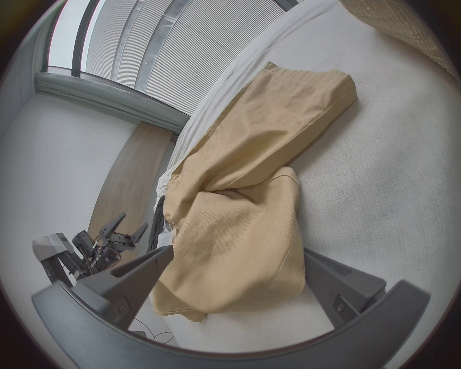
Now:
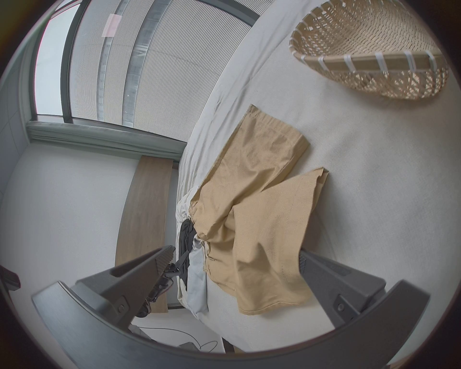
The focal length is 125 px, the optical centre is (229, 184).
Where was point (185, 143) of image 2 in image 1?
[189, 116]
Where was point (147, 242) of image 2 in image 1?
[125, 212]
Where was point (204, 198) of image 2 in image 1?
[185, 171]
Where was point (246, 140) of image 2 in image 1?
[252, 97]
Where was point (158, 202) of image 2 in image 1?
[146, 172]
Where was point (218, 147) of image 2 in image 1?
[217, 114]
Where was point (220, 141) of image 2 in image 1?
[221, 108]
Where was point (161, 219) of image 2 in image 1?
[145, 190]
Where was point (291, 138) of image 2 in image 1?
[326, 81]
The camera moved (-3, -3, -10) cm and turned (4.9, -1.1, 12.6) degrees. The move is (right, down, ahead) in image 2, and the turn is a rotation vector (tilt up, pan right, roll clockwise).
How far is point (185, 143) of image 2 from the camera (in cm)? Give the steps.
Match in image 1: (189, 116)
Lens distortion: too large to triangulate
Depth by eye ≈ 131.1 cm
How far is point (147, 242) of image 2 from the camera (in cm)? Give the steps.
Match in image 1: (125, 212)
Lens distortion: too large to triangulate
Depth by eye ≈ 83.6 cm
